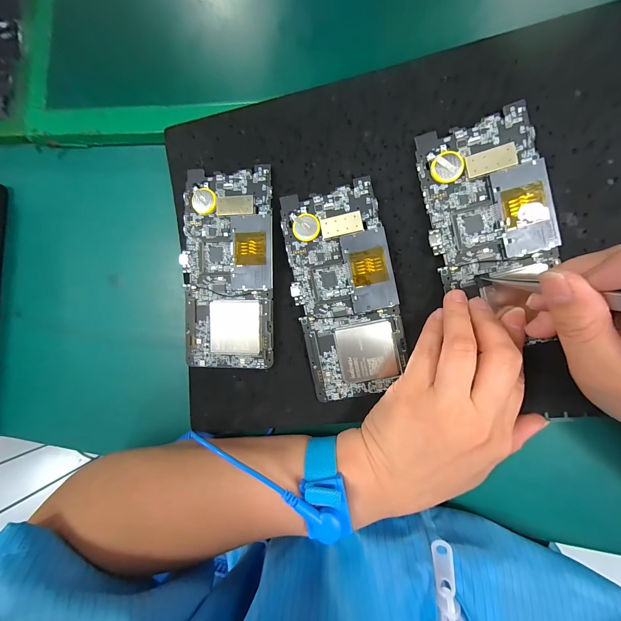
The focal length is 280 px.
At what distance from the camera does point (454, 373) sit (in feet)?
0.53

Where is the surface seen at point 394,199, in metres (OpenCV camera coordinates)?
(0.062, -0.082, 0.208)

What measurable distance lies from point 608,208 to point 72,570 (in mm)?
386

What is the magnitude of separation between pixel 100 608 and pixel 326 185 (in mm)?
277

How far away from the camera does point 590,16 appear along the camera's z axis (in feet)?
0.54

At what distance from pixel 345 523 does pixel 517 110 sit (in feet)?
0.91

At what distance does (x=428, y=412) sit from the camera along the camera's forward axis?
0.16 metres

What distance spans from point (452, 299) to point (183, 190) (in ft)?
0.71

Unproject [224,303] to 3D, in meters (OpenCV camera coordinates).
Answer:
(-0.068, -0.005, 0.221)

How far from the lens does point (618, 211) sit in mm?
183

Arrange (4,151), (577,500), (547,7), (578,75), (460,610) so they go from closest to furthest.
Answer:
(460,610)
(578,75)
(577,500)
(4,151)
(547,7)

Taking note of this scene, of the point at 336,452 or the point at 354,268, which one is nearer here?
the point at 336,452

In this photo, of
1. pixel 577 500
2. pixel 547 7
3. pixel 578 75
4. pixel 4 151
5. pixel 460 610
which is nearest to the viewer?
pixel 460 610

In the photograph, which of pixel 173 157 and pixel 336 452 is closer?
pixel 336 452

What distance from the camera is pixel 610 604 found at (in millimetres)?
165

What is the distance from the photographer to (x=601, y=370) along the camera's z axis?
13.5 cm

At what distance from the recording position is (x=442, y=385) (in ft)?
0.53

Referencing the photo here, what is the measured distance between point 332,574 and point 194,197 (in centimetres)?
28.2

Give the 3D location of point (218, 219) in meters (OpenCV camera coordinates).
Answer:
(-0.073, -0.072, 0.220)

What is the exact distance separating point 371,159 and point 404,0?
663 mm

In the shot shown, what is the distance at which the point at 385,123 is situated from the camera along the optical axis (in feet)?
0.66

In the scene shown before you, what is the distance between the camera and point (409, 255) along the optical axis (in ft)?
0.69

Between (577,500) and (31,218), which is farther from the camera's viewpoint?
(31,218)
